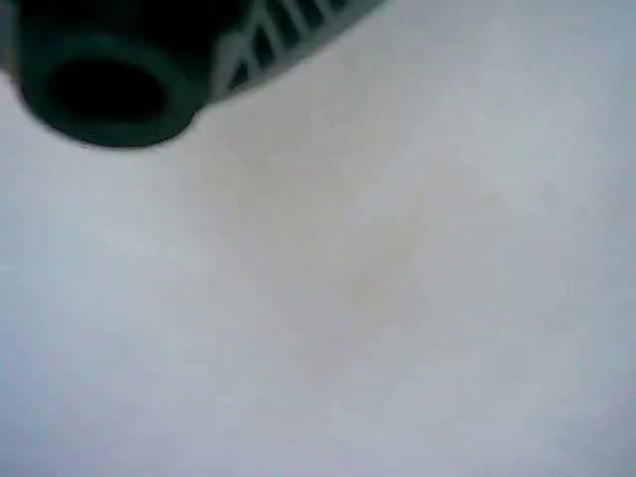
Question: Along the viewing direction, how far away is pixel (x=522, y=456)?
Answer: 0.193 m

